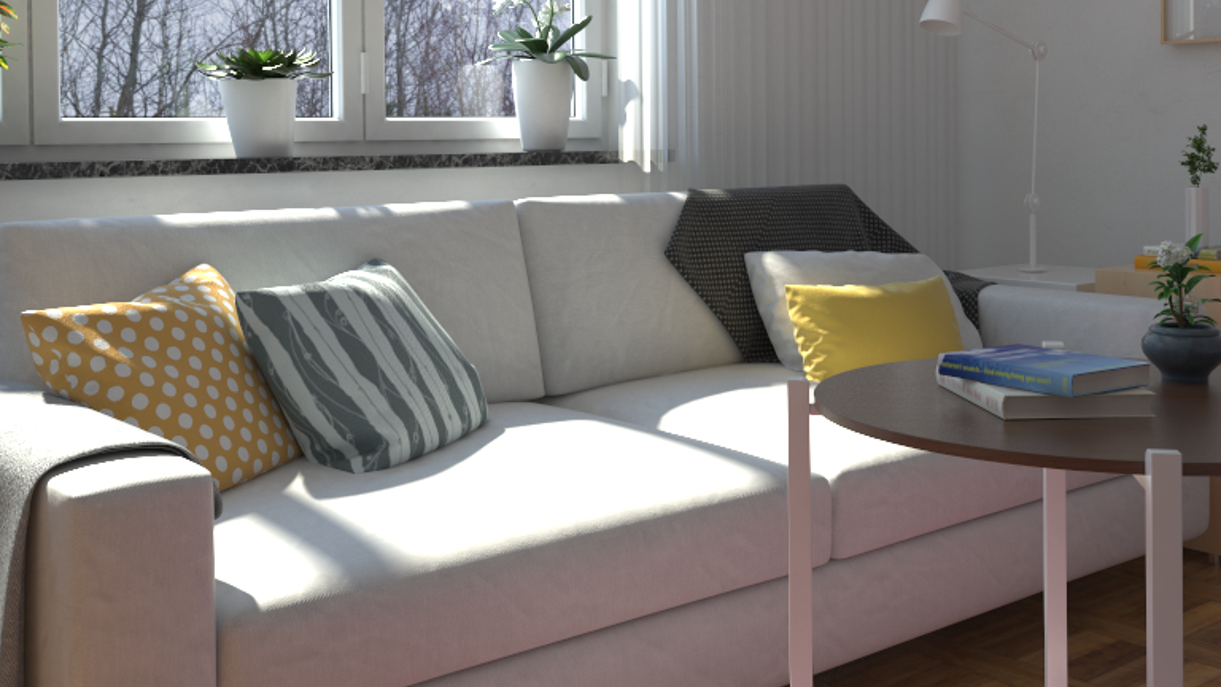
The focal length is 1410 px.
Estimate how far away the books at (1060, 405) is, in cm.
155.4
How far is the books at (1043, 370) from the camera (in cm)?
153.0
